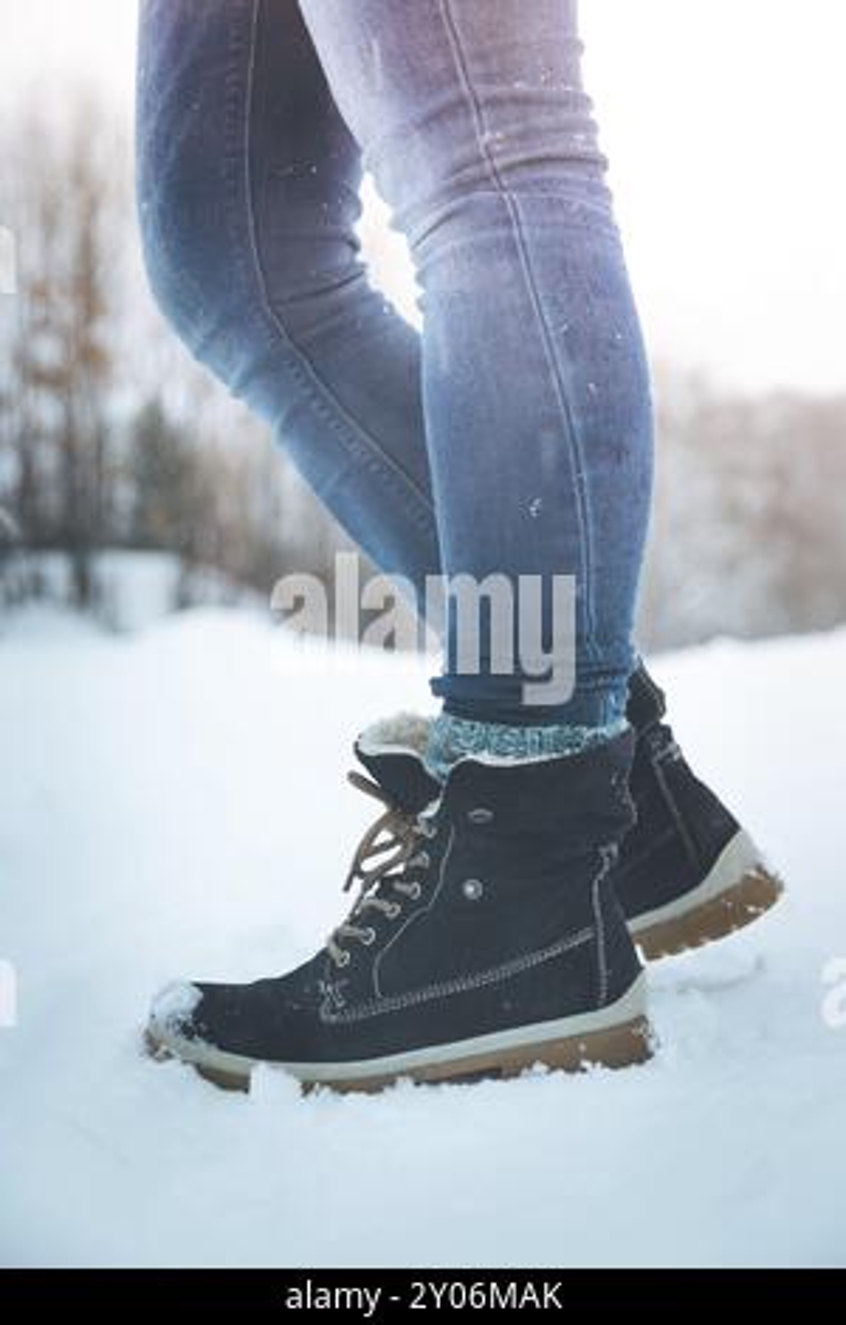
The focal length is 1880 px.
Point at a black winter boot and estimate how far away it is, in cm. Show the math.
Pixel: (449, 937)
Edge pixels: (207, 1072), (630, 818)
Apparent size = sqrt((630 - 207)^2 + (1072 - 818)^2) = 493 px
Physical size: about 27.5 cm
Distance = focal length * physical size / apparent size = 1880 * 27.5 / 493 = 104.9 cm
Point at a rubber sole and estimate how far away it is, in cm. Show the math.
Pixel: (452, 1058)
Edge pixels: (153, 1052), (650, 1036)
Apparent size = sqrt((650 - 153)^2 + (1052 - 1036)^2) = 497 px
Physical size: about 27.5 cm
Distance = focal length * physical size / apparent size = 1880 * 27.5 / 497 = 104.0 cm
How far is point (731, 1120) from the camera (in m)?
0.970
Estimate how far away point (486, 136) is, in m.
0.989
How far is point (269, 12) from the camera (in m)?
1.174
